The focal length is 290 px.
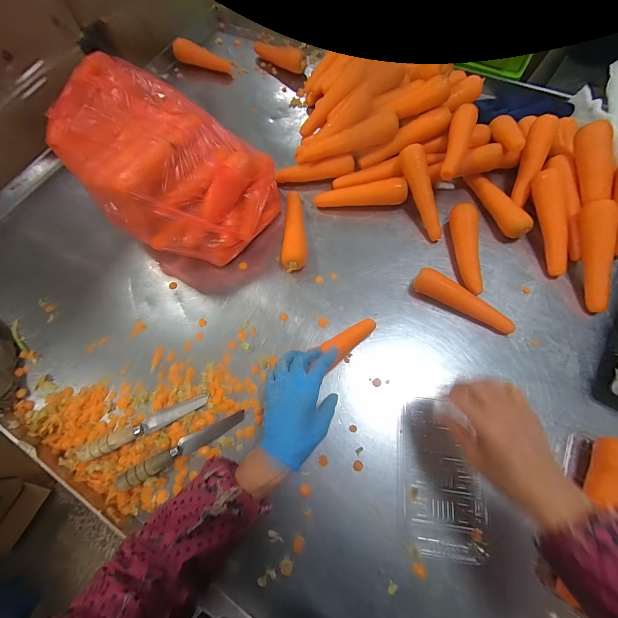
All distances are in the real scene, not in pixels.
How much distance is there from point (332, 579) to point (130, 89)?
2.817 ft

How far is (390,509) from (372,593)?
102 millimetres

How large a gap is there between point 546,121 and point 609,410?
0.528 meters

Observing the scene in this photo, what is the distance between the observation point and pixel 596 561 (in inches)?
9.41

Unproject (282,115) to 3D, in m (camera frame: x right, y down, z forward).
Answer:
(-0.070, -0.507, 0.751)

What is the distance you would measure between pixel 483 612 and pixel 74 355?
745 millimetres

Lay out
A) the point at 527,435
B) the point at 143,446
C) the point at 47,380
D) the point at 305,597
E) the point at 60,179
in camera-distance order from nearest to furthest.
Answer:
the point at 527,435 → the point at 305,597 → the point at 143,446 → the point at 47,380 → the point at 60,179

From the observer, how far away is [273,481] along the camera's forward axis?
0.322m

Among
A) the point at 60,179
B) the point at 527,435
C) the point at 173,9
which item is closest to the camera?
the point at 527,435

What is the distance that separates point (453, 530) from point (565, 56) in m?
2.189

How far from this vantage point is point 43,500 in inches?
42.55

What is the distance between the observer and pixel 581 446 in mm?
429

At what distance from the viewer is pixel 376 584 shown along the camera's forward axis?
1.270 ft

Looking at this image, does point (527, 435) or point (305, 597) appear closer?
point (527, 435)

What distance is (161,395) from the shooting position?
1.608ft

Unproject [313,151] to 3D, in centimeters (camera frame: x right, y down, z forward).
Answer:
(1.1, -33.8, 61.5)

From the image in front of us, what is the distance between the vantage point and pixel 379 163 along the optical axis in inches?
24.14

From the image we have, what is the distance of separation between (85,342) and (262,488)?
45.3 centimetres

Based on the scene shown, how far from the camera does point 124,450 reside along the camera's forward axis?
465 mm

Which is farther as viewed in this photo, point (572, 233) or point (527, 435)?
point (572, 233)

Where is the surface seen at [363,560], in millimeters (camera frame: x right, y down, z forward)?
(75, 349, 398)

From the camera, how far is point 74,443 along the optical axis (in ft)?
1.540

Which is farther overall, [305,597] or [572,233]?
[572,233]
